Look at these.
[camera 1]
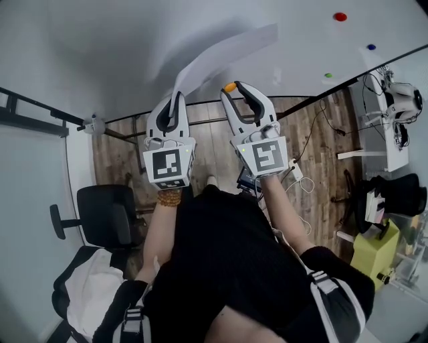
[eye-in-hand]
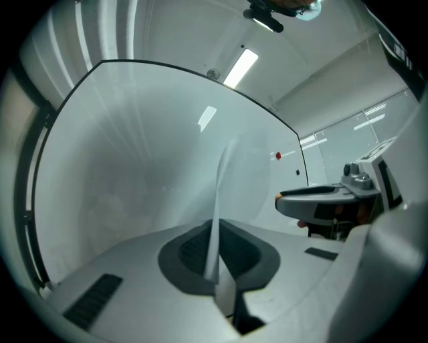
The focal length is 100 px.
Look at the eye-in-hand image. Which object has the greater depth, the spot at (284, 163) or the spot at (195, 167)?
Between the spot at (284, 163) and the spot at (195, 167), the one lying at greater depth is the spot at (284, 163).
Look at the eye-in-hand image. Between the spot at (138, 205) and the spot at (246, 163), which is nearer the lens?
From the camera's viewpoint, the closer of the spot at (246, 163) and the spot at (138, 205) is the spot at (138, 205).
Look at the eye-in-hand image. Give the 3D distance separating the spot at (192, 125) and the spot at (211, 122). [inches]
The estimated distance from the spot at (211, 122) to the spot at (192, 125) is 2.2 inches.
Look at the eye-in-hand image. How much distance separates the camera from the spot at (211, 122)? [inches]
The depth of the spot at (211, 122) is 10.5 inches.
